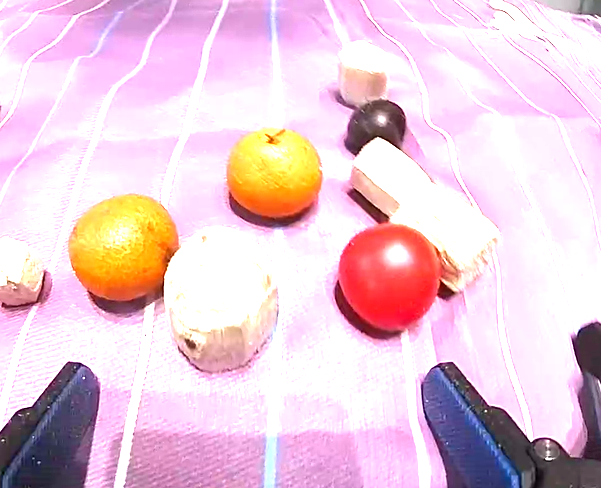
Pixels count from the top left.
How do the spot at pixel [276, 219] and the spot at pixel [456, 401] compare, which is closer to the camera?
the spot at pixel [456, 401]
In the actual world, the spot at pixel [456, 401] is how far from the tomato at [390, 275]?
41 mm
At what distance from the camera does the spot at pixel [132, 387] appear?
103 mm
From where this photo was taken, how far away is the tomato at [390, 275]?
110 mm
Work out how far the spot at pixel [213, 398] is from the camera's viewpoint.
105 mm
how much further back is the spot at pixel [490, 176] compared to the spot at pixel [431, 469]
72 mm
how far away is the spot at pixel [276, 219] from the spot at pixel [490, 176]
105 mm
